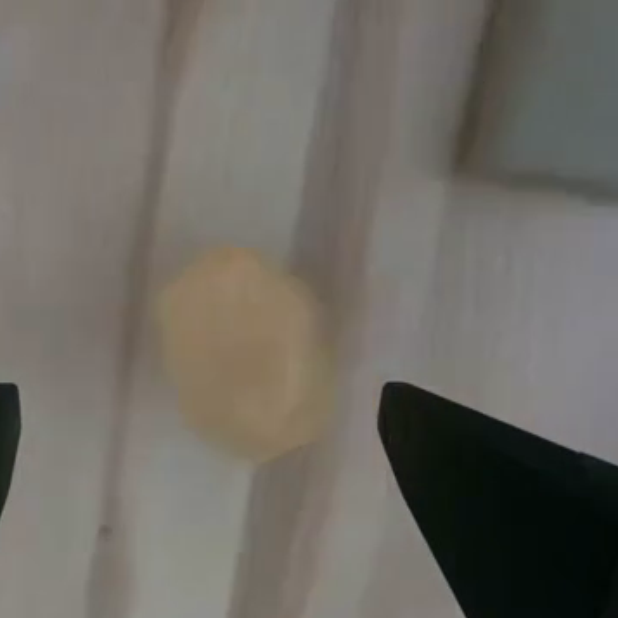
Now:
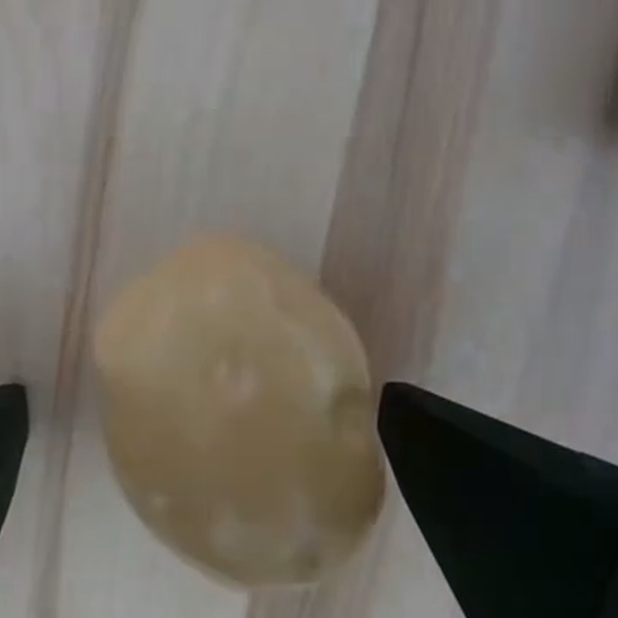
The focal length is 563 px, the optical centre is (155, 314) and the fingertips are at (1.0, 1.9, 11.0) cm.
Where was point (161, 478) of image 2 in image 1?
[194, 399]
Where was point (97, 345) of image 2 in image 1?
[153, 309]
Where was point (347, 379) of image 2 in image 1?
[314, 343]
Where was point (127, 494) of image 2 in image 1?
[174, 404]
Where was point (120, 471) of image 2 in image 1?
[169, 391]
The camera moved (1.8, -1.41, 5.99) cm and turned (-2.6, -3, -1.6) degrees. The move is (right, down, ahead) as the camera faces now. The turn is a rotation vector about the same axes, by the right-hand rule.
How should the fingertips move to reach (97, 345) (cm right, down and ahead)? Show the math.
In image 1: (153, 309)
Lens distortion: small
With the camera's turn undone = (153, 309) rotated by (2.6, 3, 1.6) degrees = (183, 284)
Parallax in x = 183 - 97 = 86 px
Pixels from centre = 183 - 155 = 28 px
Depth = (focal length × move right - pixels from centre × move ahead) / parallax = (563 × 1.8 - 28 × 5.99) / 86 = (1013.4 - 167.72) / 86 = 845.68 / 86 = 9.8 cm
Right of the camera = (x - centre x) × depth / focal length = (97 - 155) × 9.8 / 563 = -1.0 cm
Down from the camera = (y - centre y) × depth / focal length = (345 - 314) × 9.8 / 563 = 0.5 cm
Offset = (right, down, depth) - fingertips = (-1.0, 0.5, 9.8) - (1.0, 1.9, 11.0) = (-2.0, -1.4, -1.2) cm
Is that point where the fingertips would close? maybe
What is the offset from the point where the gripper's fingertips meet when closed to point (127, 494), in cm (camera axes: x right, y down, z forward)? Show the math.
In image 1: (174, 404)
Lens distortion: small
With the camera's turn undone = (174, 404) rotated by (2.6, 3, 1.6) degrees = (201, 379)
Parallax in y = 379 - 494 = -115 px
Pixels from centre = 379 - 314 = 65 px
Depth = (focal length × move down - pixels from centre × move ahead) / parallax = (563 × (-1.41) - 65 × 5.99) / (-115) = (-793.83 - 389.35) / (-115) = -1183.18 / (-115) = 10.3 cm
Right of the camera = (x - centre x) × depth / focal length = (127 - 155) × 10.3 / 563 = -0.5 cm
Down from the camera = (y - centre y) × depth / focal length = (494 - 314) × 10.3 / 563 = 3.3 cm
Offset = (right, down, depth) - fingertips = (-0.5, 3.3, 10.3) - (1.0, 1.9, 11.0) = (-1.5, 1.4, -0.7) cm
Is that point where the fingertips would close? maybe
